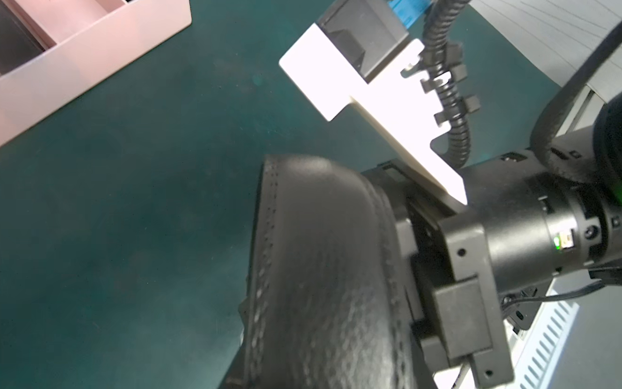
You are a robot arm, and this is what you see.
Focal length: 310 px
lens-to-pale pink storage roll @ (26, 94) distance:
28 cm
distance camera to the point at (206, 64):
37 cm
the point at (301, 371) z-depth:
7 cm
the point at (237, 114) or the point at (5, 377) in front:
the point at (5, 377)
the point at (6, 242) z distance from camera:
29 cm
